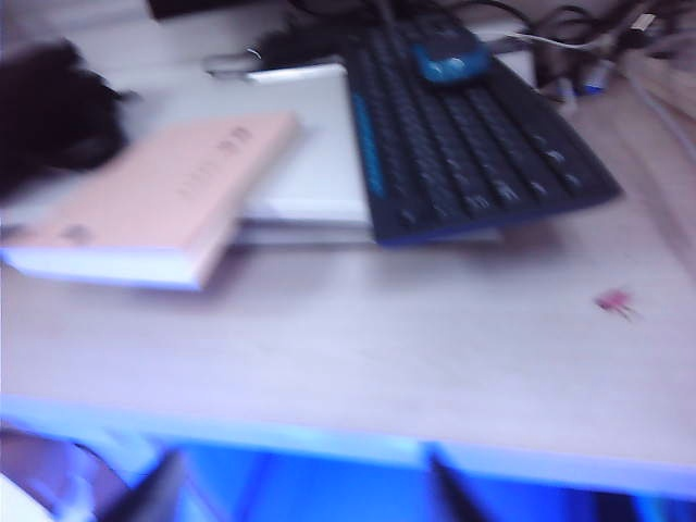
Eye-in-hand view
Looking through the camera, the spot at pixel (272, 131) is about 43.7 centimeters away.
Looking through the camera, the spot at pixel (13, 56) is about 60.6 centimeters away.
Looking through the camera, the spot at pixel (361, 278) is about 37.5 centimeters away.
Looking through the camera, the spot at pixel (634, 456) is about 23.4 centimeters away.
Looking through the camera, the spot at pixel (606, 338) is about 28.8 centimeters away.
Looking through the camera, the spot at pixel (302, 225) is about 39.6 centimeters away.
